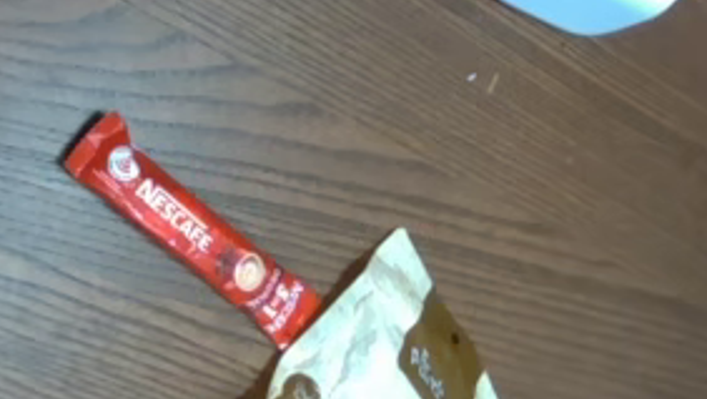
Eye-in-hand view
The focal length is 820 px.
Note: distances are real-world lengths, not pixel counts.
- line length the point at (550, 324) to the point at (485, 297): 6 centimeters.
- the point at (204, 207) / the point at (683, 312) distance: 39 centimeters.
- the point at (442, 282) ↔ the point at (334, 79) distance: 14 centimeters.
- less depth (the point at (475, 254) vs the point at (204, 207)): The point at (204, 207).
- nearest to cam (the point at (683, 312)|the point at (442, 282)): The point at (442, 282).
